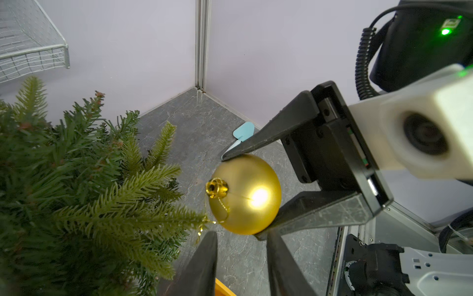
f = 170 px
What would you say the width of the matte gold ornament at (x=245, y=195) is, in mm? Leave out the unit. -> 51
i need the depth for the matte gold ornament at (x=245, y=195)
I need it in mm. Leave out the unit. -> 108
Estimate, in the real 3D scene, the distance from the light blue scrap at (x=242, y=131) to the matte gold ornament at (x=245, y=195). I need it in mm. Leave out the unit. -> 509
